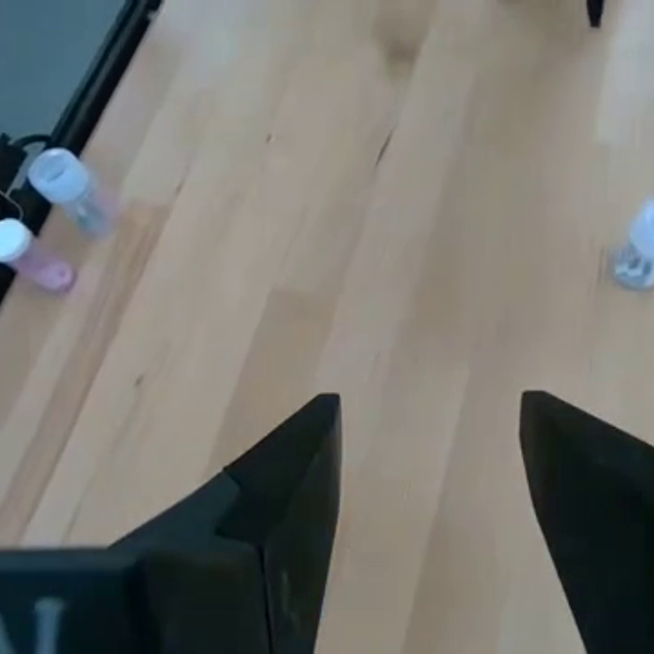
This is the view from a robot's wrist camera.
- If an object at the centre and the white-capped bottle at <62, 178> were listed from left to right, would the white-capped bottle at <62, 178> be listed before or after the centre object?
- Before.
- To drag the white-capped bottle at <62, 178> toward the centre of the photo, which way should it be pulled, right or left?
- Right.
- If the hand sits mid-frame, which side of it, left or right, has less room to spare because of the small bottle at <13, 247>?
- Left.
